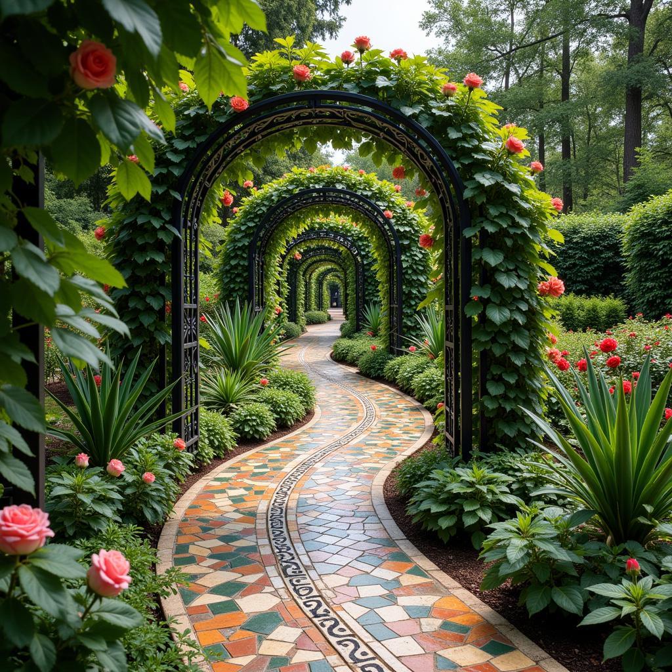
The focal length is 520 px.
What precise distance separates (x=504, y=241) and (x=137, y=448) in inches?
115

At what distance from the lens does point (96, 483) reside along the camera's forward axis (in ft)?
8.91

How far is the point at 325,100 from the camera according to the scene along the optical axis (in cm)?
390

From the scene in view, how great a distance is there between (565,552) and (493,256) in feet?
6.60

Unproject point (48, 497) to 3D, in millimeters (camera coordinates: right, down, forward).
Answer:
(-1448, 812, 2604)

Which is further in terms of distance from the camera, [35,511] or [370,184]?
[370,184]

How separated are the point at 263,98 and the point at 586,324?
342 inches

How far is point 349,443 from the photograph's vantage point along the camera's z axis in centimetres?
558

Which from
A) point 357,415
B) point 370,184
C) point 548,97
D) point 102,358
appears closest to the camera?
point 102,358

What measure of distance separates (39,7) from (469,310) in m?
3.18

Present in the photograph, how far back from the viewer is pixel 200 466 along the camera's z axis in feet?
15.3

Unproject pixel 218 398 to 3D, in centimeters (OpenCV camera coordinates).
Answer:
(-131, 70, 574)

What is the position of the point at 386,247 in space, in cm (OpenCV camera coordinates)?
(99, -171, 1002)

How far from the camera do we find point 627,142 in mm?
16688

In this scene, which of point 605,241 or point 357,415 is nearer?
point 357,415

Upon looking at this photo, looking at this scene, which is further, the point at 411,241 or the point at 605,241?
the point at 605,241

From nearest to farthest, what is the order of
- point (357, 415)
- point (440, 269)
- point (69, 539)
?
point (69, 539), point (440, 269), point (357, 415)

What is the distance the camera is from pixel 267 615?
93.8 inches

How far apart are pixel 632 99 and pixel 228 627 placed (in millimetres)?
19725

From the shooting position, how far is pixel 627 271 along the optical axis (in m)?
11.9

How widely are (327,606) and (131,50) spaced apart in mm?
2384

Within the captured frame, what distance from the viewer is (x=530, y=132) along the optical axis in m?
19.4

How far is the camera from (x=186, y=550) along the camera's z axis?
309 cm
